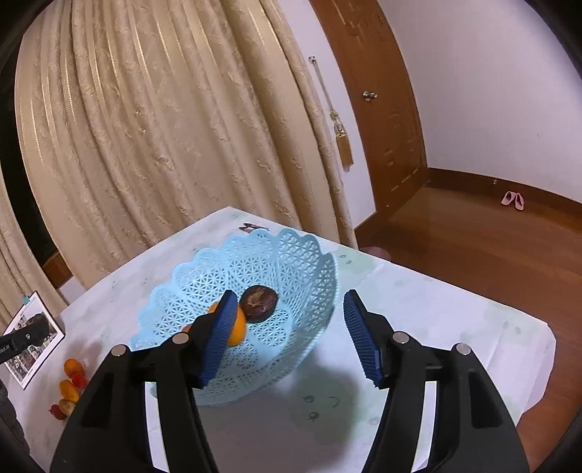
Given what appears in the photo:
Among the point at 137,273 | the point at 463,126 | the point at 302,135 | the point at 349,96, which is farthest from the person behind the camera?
the point at 463,126

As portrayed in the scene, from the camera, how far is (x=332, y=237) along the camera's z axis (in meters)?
1.08

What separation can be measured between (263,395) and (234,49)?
1.04m

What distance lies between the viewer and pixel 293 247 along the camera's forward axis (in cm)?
24.8

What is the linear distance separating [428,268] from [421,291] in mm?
1207

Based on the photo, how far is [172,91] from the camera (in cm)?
62.1

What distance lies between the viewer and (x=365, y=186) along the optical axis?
4.626 feet

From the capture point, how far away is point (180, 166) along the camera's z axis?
73.3 cm

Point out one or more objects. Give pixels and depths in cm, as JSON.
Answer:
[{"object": "basket", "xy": [291, 255], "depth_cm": 24.9}, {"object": "wooden floor", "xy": [473, 247], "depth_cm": 110.7}]

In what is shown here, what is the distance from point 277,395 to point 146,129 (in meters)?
0.78

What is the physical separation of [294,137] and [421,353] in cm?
90.5

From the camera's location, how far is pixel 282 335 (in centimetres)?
19.7

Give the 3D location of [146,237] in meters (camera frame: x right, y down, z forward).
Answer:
(-0.471, -0.004, 0.635)

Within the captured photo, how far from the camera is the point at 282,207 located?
0.94 m

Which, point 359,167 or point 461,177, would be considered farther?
point 461,177

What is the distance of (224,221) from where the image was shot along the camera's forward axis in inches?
20.78

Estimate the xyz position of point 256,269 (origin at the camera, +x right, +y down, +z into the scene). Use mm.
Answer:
(-39, 38, 273)

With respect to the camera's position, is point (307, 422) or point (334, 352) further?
point (334, 352)
